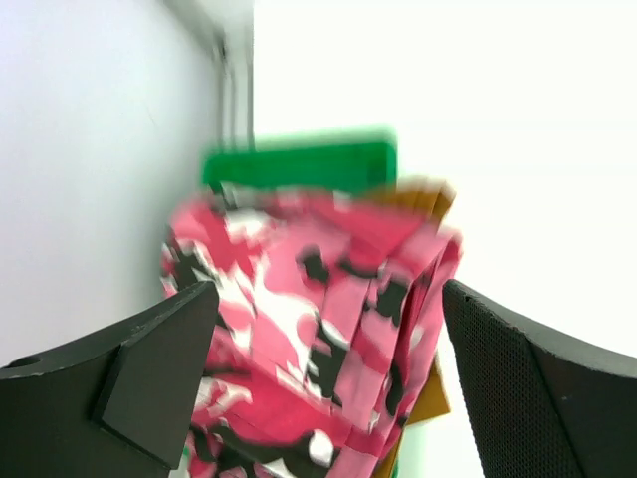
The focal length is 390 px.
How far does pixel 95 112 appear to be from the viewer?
1.318ft

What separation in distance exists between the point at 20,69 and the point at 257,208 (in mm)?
233

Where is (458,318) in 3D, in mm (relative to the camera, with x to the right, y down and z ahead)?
(46, 27, 131)

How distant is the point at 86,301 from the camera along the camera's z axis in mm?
375

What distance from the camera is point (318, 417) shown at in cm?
35.3

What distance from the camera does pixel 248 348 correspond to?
388 mm

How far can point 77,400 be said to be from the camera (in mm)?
70

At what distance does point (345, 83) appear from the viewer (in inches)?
20.71

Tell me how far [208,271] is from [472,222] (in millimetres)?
299

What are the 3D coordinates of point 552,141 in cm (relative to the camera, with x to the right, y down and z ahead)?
(26.2, -11.2, 44.1)

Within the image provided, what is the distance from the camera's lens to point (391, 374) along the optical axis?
33.5cm

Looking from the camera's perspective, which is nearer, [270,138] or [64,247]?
[64,247]

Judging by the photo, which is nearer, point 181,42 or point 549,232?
point 549,232

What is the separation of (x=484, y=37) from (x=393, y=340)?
1.345ft

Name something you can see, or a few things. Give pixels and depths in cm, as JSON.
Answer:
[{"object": "floral trousers", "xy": [310, 330], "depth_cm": 33.4}]

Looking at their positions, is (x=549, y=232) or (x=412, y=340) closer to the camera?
(x=412, y=340)

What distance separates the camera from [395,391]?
0.34 meters

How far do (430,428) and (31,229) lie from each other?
1.433 ft
